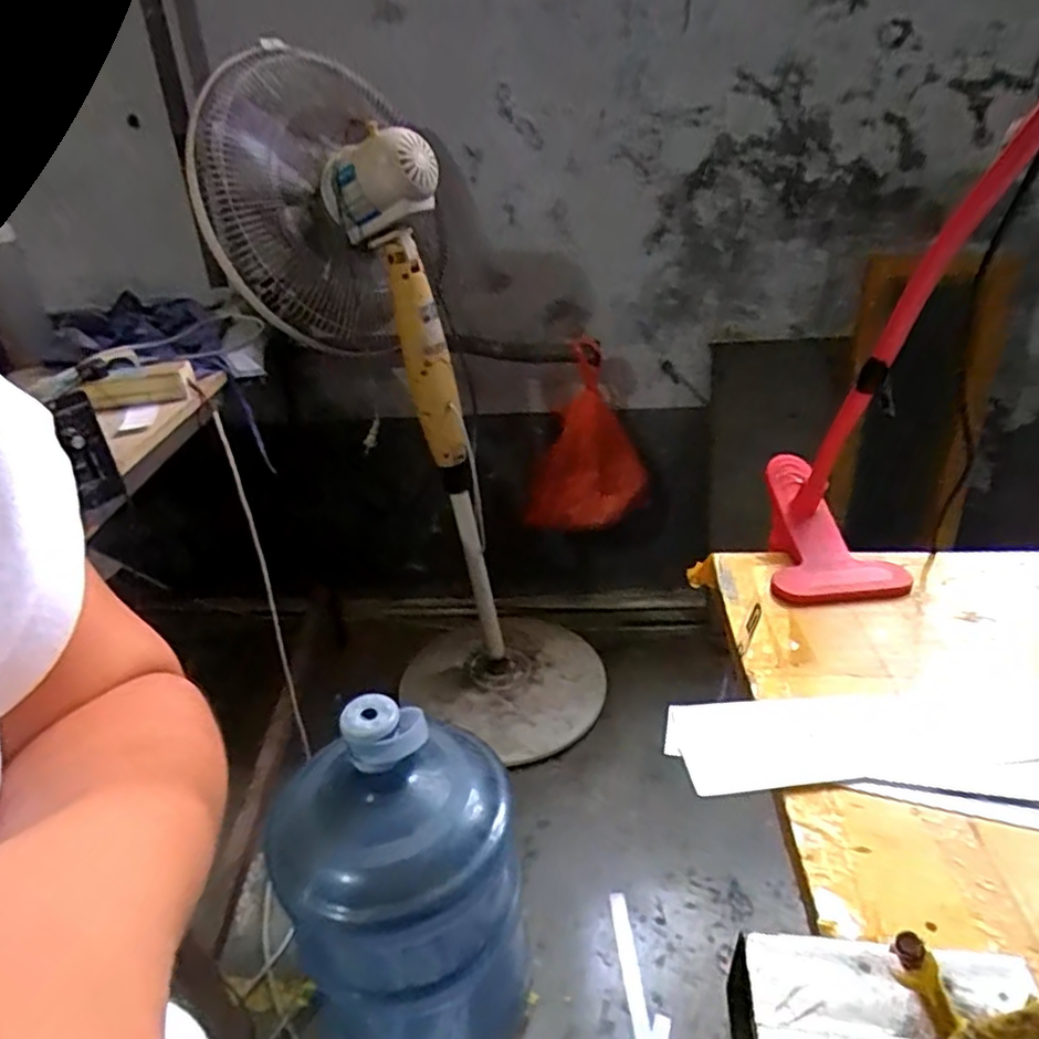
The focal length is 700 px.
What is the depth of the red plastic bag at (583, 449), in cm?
138.9
